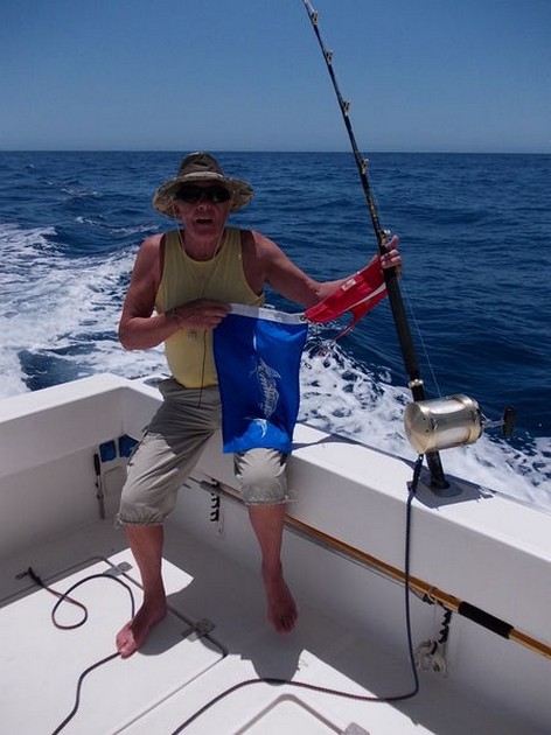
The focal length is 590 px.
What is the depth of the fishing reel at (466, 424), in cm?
166.1
